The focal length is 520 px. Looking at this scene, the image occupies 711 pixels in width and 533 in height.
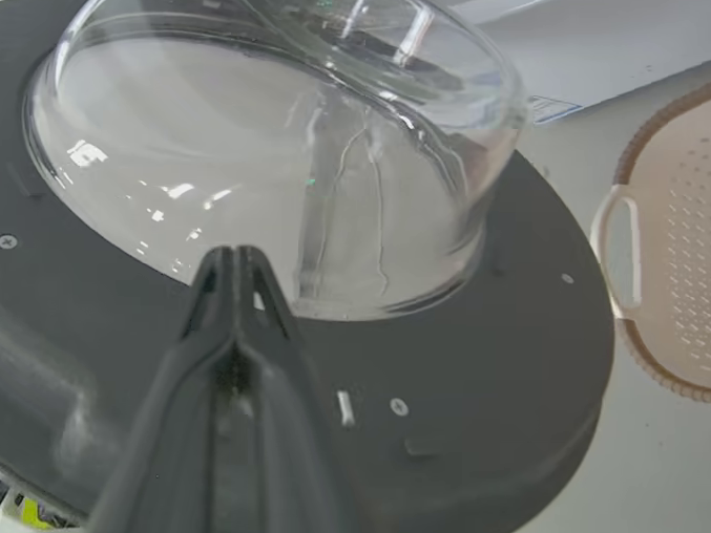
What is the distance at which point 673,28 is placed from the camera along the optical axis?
21.10 inches

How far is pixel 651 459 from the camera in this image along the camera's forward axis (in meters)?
0.62

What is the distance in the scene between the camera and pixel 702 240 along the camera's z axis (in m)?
0.57

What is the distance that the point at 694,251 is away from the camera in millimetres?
569

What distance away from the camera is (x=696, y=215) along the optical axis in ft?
1.87

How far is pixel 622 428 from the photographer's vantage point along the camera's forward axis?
65.5 cm

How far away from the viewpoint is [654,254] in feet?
1.81

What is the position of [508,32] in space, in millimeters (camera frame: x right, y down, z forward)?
(144, -228, 532)

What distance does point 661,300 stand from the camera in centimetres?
53.9

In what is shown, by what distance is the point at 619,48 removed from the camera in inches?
22.45
